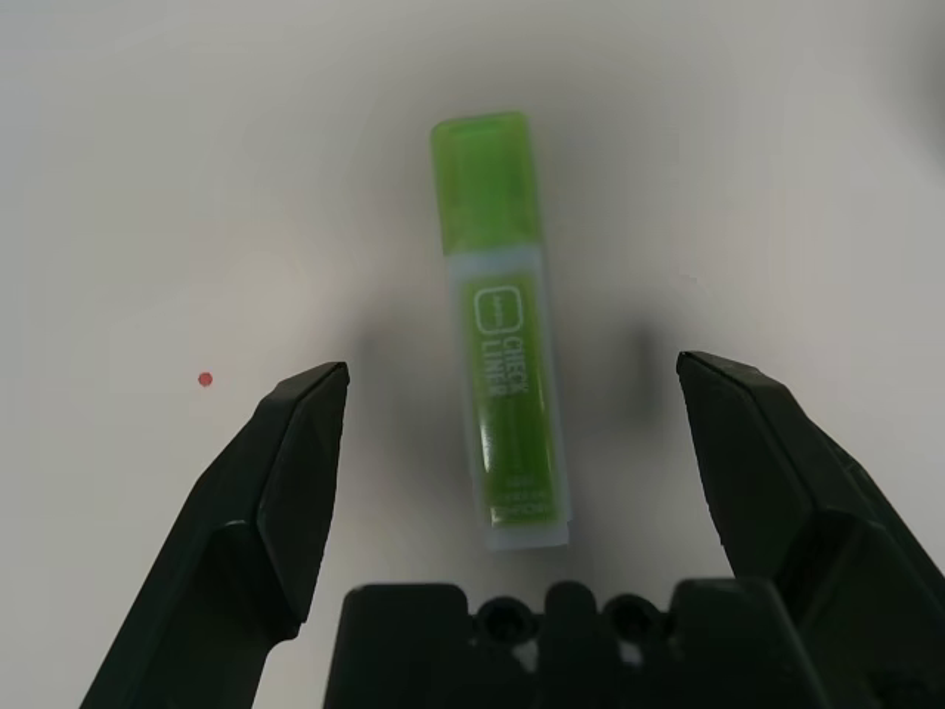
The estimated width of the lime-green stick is 2 centimeters.
